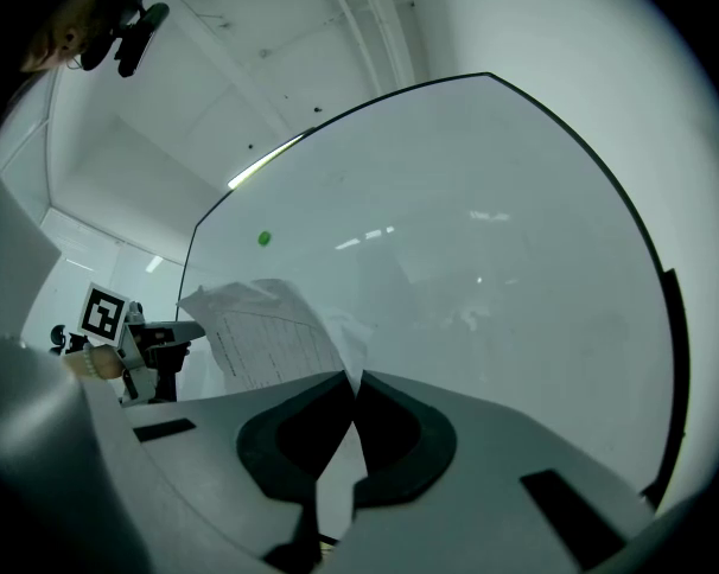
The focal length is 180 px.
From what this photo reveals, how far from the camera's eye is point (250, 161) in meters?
2.071

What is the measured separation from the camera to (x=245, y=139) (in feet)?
5.600

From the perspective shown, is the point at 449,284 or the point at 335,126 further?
the point at 335,126

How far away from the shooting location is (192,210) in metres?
2.061

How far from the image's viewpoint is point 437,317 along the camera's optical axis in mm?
179

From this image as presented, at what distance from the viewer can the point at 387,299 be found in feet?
0.674

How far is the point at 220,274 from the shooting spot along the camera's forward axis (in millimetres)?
390

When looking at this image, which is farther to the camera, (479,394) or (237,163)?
(237,163)

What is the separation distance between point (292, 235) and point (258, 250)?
99 millimetres

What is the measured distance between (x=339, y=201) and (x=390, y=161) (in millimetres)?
107

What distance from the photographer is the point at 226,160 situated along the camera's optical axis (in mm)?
1916

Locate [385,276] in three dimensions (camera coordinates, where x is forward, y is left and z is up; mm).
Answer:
(213, -31, 12)

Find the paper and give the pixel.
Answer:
(268, 332)

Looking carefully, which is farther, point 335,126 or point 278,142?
point 278,142

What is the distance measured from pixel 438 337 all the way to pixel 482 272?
3.28 inches

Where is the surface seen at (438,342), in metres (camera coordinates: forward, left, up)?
(0.172, -0.081, -0.057)

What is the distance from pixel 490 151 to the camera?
0.190 meters

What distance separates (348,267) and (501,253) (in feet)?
0.604
